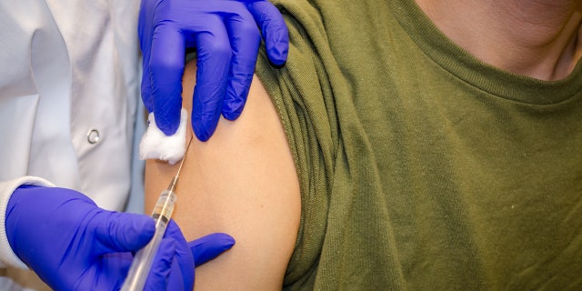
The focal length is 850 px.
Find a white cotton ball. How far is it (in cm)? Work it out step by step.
Pixel: (164, 142)
Opposite edges: (139, 155), (185, 127)
Apparent span = √((185 - 139)² + (155 - 127)²) = 54 px
Real span ≈ 3.4 cm
Distance from the camera = focal length · real span / apparent span = 850 · 3.4 / 54 = 53.5 cm
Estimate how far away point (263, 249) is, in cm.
52.7
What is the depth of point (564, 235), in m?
0.625
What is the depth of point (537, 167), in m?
0.612
